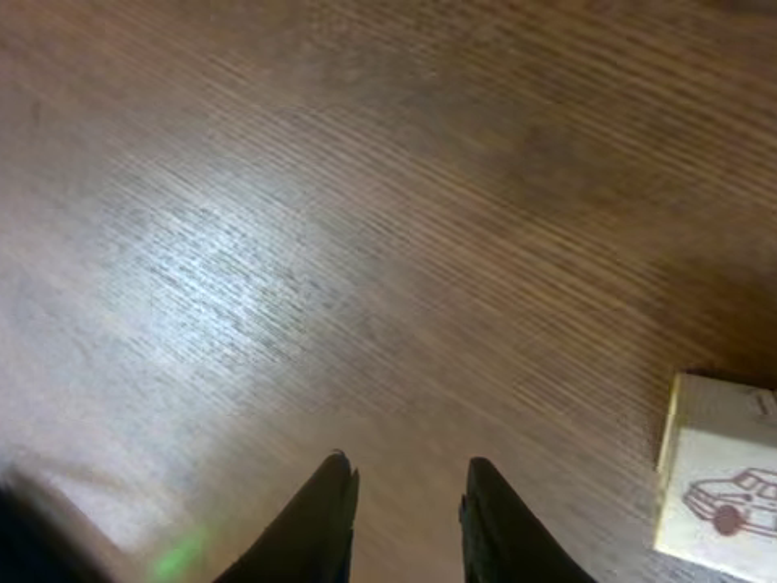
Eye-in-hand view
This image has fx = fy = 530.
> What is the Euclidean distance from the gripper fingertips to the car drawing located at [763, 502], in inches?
It's 2.7 inches.
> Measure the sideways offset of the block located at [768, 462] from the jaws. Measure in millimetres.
Approximately 68 millimetres right.
